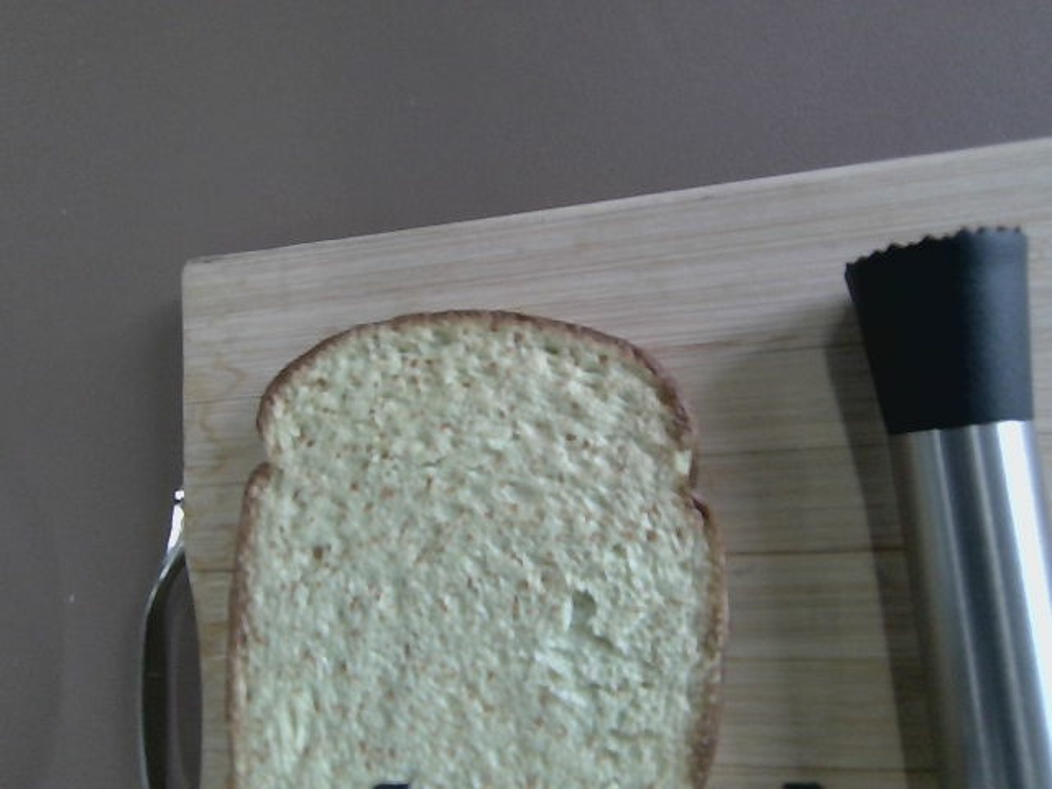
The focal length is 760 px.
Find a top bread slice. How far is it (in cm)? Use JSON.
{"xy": [477, 600], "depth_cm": 16.2}
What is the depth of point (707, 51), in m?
0.201
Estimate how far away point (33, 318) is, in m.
0.244
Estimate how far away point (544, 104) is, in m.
0.210
